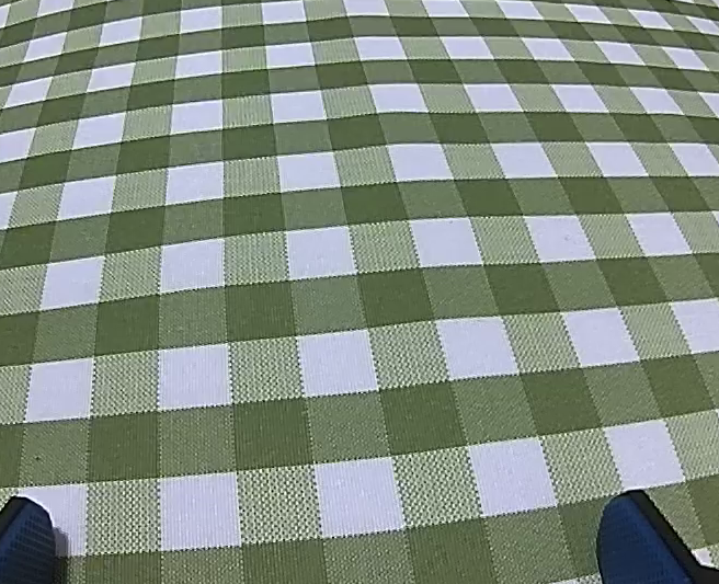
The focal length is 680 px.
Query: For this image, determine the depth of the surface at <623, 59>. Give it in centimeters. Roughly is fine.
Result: About 21 cm.
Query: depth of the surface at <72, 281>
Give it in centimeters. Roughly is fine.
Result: About 15 cm.
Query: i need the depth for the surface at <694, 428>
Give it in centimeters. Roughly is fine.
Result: About 13 cm.
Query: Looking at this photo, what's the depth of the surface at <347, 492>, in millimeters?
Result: About 117 mm.
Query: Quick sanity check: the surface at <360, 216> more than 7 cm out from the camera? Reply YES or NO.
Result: YES.
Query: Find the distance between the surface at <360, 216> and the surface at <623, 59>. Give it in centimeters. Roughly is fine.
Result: About 12 cm.
